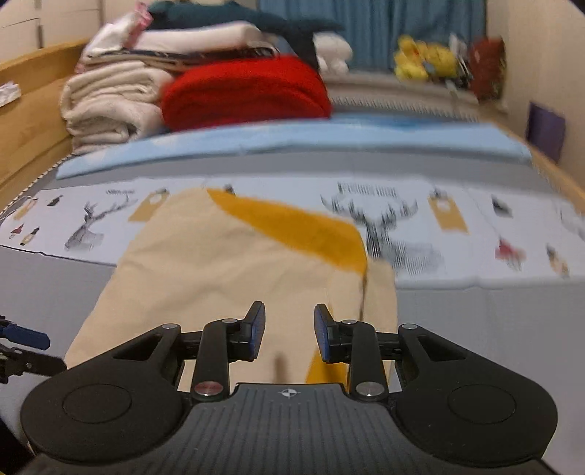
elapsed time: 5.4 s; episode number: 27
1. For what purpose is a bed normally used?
A bed is normally used for sleeping or resting.
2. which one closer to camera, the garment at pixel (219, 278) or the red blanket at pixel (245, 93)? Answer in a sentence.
Pretty sure it's the garment.
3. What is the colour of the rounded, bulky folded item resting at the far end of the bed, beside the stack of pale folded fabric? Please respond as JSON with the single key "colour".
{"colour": "red"}
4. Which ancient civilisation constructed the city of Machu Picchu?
Machu Picchu was constructed by the Inca civilisation.
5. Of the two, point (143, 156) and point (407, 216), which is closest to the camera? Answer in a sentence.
Point (407, 216) is closest.
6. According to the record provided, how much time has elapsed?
5.4 seconds
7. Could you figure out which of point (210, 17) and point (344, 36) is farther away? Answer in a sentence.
Point (344, 36) is further.
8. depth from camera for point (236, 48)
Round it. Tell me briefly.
73 cm from the camera.
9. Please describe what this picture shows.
The picture shows a black robotic gripper positioned in front of a bed on which a cream and mustard-coloured cloth lies, with several folded fabrics stacked at the far end.
